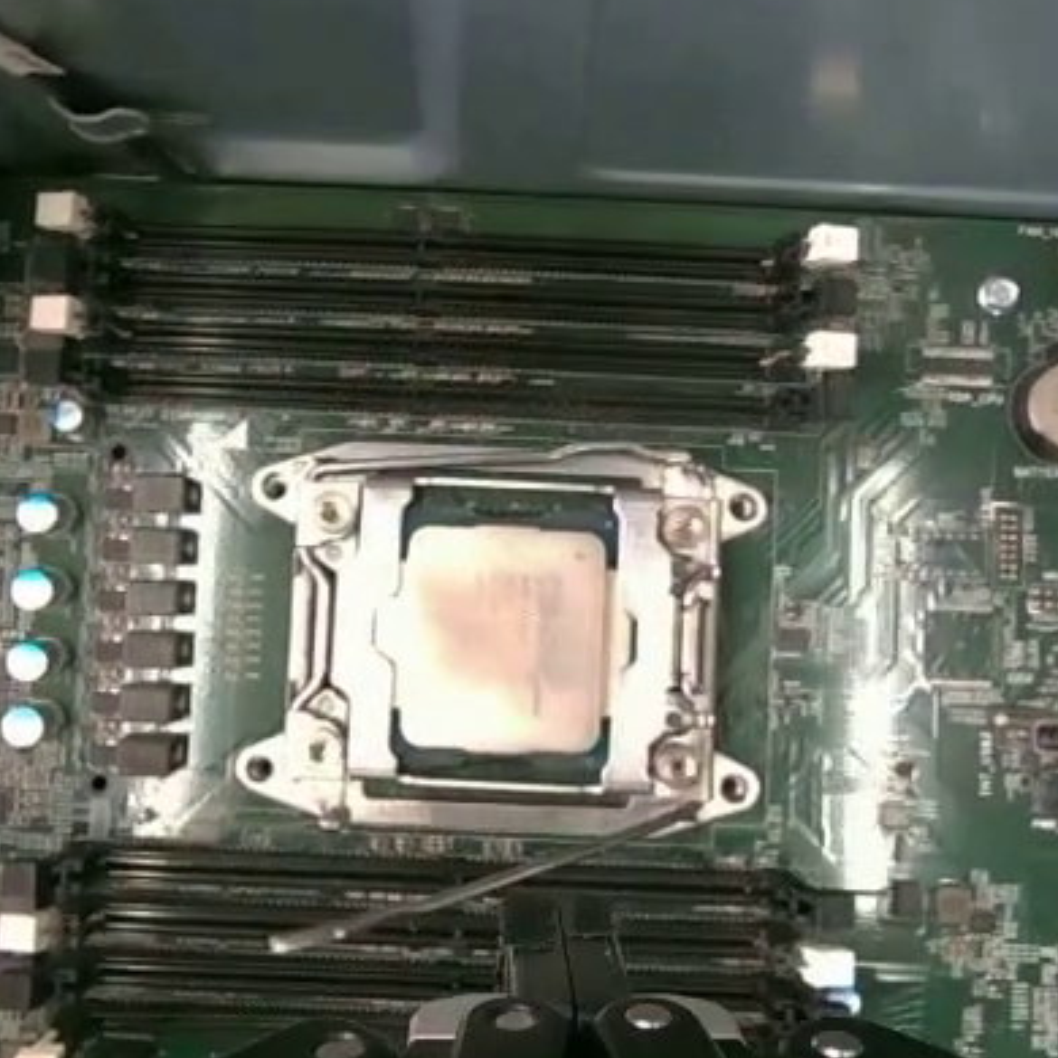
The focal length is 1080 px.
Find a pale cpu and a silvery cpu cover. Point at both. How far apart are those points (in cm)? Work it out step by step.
Pale cpu: pixel (492, 644), depth ≈ 20.7 cm
Silvery cpu cover: pixel (340, 644), depth ≈ 20.9 cm
Difference across the image ≈ 2.9 cm
Depth difference = 20.9 - 20.7 = 0.2 cm
Total distance = sqrt(difference across the image^2 + depth difference^2) = sqrt(2.9^2 + 0.2^2) = 2.9 cm
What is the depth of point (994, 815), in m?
0.214
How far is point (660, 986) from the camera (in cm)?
20.6
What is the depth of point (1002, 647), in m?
0.216
